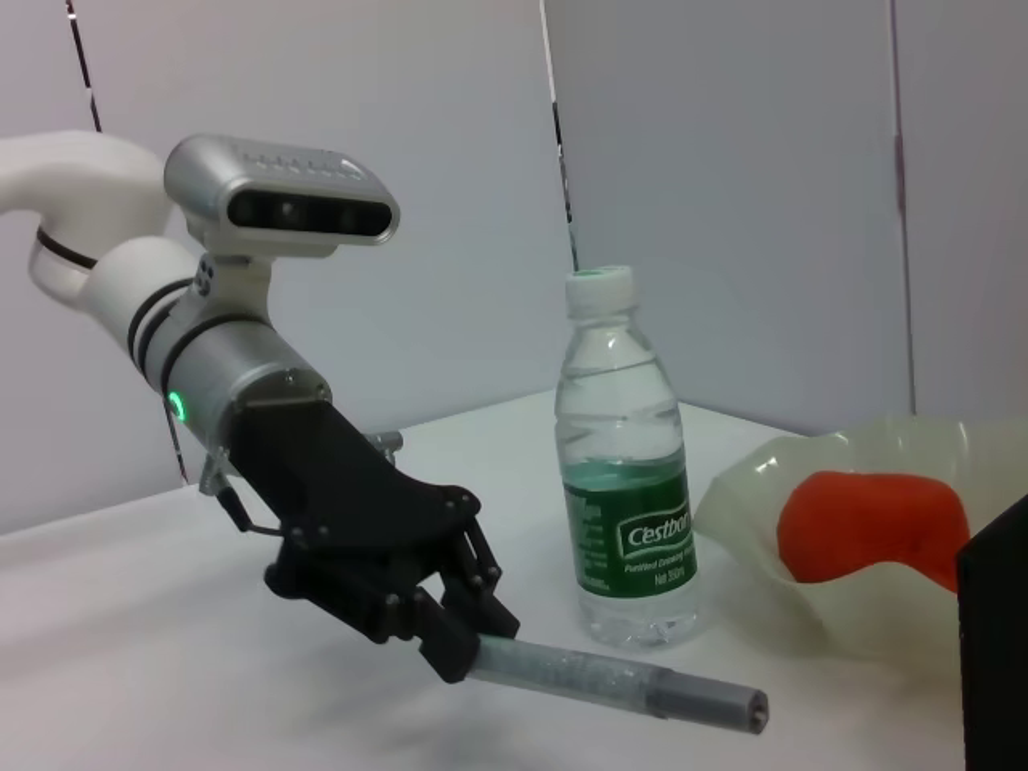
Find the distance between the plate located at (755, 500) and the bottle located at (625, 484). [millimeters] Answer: About 110 mm apart.
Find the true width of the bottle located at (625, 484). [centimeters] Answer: Approximately 5.8 cm.
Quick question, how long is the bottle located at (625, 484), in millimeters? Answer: Around 178 mm long.
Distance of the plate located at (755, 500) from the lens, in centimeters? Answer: Estimated at 51.3 cm.
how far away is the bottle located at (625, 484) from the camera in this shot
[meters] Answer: I'd estimate 0.436 m.
